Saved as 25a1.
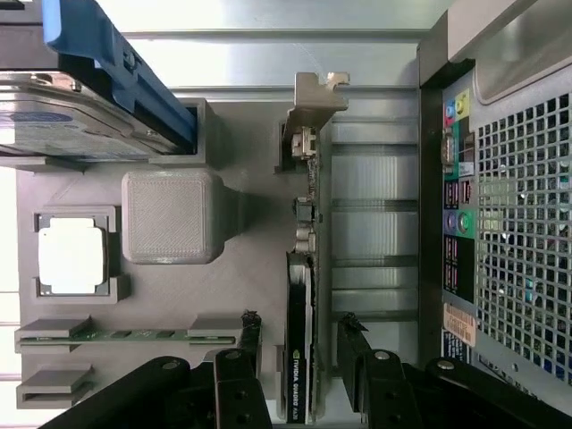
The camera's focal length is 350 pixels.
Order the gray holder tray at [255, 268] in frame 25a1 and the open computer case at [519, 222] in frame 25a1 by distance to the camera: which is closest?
Between the gray holder tray at [255, 268] in frame 25a1 and the open computer case at [519, 222] in frame 25a1, the lens is nearest to the open computer case.
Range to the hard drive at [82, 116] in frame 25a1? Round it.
The distance from the camera to the hard drive at [82, 116] in frame 25a1 is 13 cm.
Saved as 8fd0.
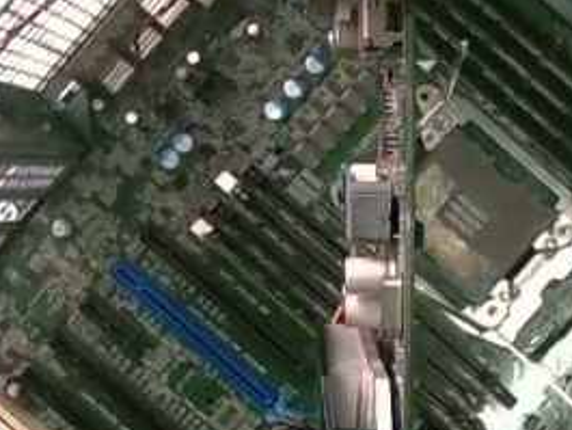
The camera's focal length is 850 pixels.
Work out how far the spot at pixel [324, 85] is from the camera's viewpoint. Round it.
The camera is separated from the spot at pixel [324, 85] by 37 cm.
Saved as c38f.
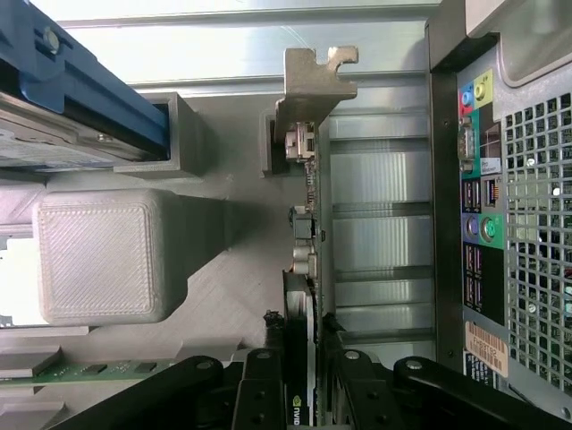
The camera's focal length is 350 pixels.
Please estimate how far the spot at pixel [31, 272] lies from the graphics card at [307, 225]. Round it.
The spot at pixel [31, 272] and the graphics card at [307, 225] are 16 cm apart.
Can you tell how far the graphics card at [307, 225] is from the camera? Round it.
Relative to the camera, the graphics card at [307, 225] sits at a depth of 14 cm.
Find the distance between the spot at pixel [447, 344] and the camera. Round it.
The camera sees the spot at pixel [447, 344] at a depth of 21 cm.
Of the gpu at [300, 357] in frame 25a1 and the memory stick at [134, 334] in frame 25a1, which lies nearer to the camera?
Between the gpu at [300, 357] in frame 25a1 and the memory stick at [134, 334] in frame 25a1, the one more in the foreground is the gpu.
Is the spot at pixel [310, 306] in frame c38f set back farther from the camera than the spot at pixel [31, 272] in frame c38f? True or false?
False
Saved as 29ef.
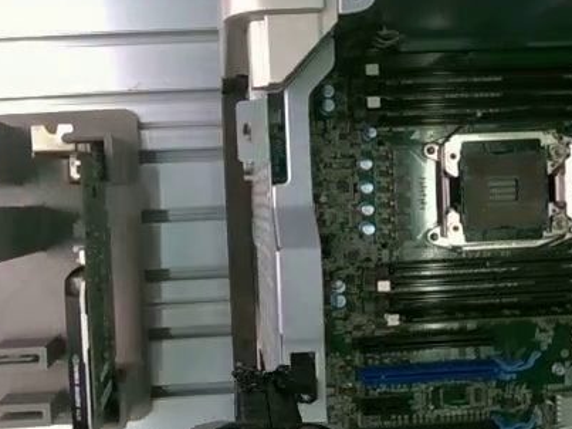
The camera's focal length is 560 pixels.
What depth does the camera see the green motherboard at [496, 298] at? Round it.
In camera coordinates, the green motherboard at [496, 298] has a depth of 38 cm.
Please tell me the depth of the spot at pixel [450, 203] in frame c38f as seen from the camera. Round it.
The distance between the lens and the spot at pixel [450, 203] in frame c38f is 20 cm.
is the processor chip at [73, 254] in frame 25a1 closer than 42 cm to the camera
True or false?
True
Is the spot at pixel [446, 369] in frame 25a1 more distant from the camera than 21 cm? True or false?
False
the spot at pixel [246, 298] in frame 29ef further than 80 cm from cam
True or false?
False
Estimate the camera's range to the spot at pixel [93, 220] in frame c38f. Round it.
The spot at pixel [93, 220] in frame c38f is at a depth of 7 cm.
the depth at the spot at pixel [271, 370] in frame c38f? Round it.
In camera coordinates, the spot at pixel [271, 370] in frame c38f has a depth of 9 cm.
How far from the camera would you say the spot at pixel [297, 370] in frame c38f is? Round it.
The spot at pixel [297, 370] in frame c38f lies at roughly 13 cm from the camera.
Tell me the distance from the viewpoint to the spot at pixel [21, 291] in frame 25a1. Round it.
The spot at pixel [21, 291] in frame 25a1 sits 24 cm from the camera.
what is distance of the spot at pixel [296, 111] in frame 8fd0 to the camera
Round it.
Measured from the camera, the spot at pixel [296, 111] in frame 8fd0 is 37 cm away.
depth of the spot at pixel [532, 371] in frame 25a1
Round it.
By my estimate, the spot at pixel [532, 371] in frame 25a1 is 15 cm from the camera.
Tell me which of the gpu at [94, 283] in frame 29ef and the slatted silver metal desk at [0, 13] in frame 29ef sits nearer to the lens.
The gpu at [94, 283] in frame 29ef and the slatted silver metal desk at [0, 13] in frame 29ef differ in depth, and the closer of them is the gpu.
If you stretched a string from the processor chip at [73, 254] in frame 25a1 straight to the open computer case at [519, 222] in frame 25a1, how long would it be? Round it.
The distance of the processor chip at [73, 254] in frame 25a1 from the open computer case at [519, 222] in frame 25a1 is about 25 cm.
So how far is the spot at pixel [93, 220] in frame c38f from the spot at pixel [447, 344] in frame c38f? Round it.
The direct distance between the spot at pixel [93, 220] in frame c38f and the spot at pixel [447, 344] in frame c38f works out to 20 cm.
